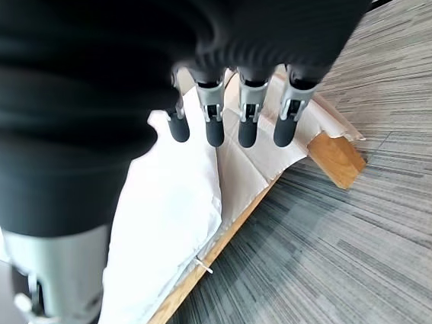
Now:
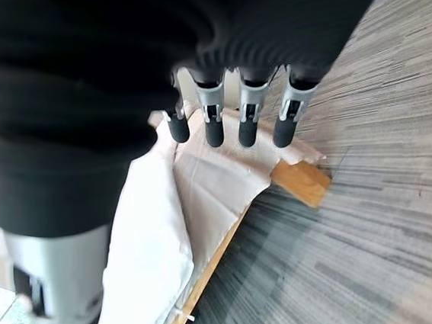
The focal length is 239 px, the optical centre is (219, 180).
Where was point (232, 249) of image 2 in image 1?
[248, 220]
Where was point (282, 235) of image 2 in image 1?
[304, 212]
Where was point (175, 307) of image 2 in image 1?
[196, 258]
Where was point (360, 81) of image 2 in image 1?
[412, 67]
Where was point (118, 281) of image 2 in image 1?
[148, 224]
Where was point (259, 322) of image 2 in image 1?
[270, 288]
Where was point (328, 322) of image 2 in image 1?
[345, 295]
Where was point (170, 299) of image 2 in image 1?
[195, 248]
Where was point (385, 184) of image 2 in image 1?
[425, 172]
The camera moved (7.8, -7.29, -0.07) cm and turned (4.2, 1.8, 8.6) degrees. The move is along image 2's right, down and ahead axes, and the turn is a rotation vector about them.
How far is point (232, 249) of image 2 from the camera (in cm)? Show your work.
In image 1: (248, 220)
Lens distortion: small
Without the rotation = (248, 220) rotated by (-4.2, -1.8, -8.6) degrees = (248, 234)
Parallax in x = 248 − 232 = 16 px
Pixels from centre = 248 − 219 = 29 px
Depth = (focal length × move right − pixels from centre × move ahead) / parallax = (239 × 7.8 − 29 × (-0.07)) / 16 = (1864.2 − (-2.03)) / 16 = 1866.23 / 16 = 116.6 cm
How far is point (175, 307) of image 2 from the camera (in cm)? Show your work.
In image 1: (196, 258)
Lens distortion: small
Without the rotation = (196, 258) rotated by (-4.2, -1.8, -8.6) degrees = (201, 281)
Parallax in x = 201 − 175 = 26 px
Pixels from centre = 201 − 219 = -18 px
Depth = (focal length × move right − pixels from centre × move ahead) / parallax = (239 × 7.8 − (-18) × (-0.07)) / 26 = (1864.2 − 1.26) / 26 = 1862.94 / 26 = 71.7 cm
